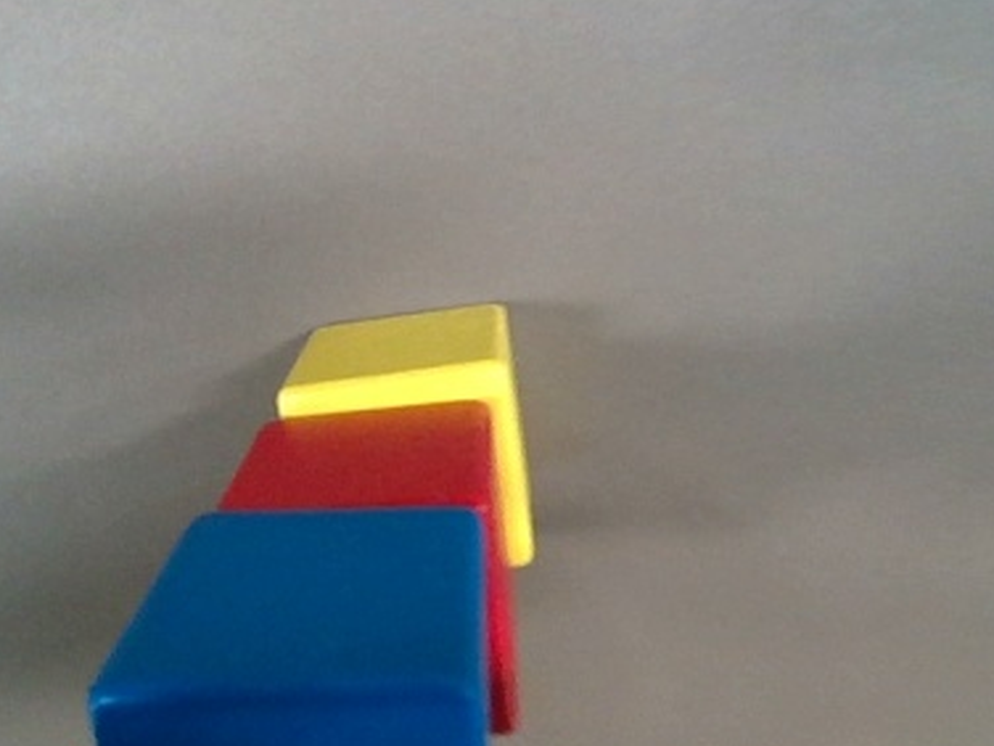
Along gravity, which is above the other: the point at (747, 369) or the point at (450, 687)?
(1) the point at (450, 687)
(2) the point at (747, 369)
(1)
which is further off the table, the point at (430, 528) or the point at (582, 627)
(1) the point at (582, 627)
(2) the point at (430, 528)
(2)
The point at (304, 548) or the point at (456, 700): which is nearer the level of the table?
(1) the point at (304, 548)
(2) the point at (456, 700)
(1)
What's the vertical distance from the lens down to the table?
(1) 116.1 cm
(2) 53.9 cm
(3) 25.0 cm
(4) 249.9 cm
(3)
